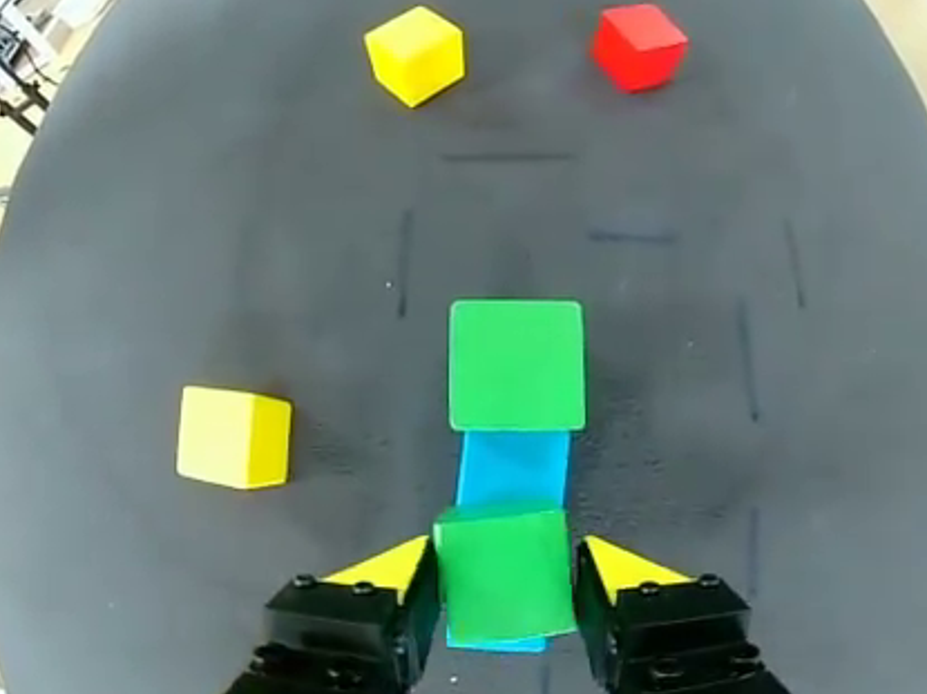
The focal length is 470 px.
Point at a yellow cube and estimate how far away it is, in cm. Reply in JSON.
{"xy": [416, 47], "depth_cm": 15.3}
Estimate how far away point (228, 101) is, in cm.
17.8
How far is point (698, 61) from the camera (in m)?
0.193
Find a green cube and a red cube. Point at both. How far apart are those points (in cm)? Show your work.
Green cube: at (517, 349), depth ≈ 10.5 cm
Red cube: at (639, 47), depth ≈ 15.9 cm
Offset in the image plane ≈ 14.0 cm
Depth offset = 15.9 − 10.5 = 5.4 cm
Total distance = √(offset in the image plane² + depth offset²) = √(14.0² + 5.4²) = 15.0 cm
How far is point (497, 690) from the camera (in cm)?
14.4
